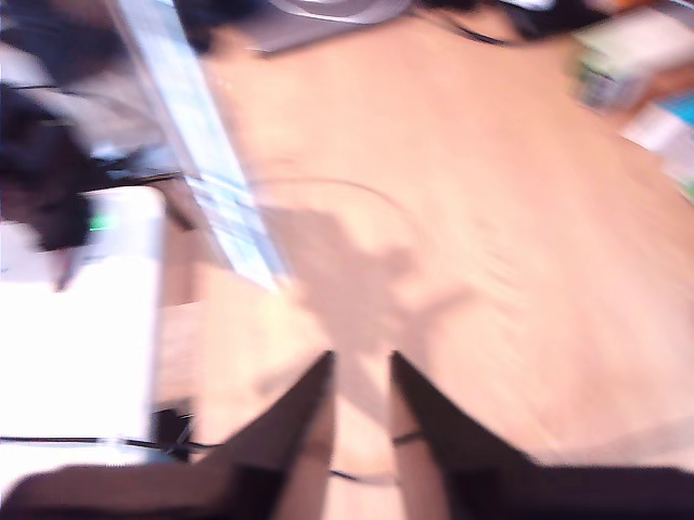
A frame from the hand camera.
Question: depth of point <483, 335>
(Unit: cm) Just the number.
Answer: 43.5

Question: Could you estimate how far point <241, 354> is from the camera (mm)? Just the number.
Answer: 434

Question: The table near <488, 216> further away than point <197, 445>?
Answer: Yes

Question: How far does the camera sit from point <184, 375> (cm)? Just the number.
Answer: 42.8

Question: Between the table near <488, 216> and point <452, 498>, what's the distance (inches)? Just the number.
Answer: 17.5

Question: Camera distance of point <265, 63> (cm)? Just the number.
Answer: 61.4

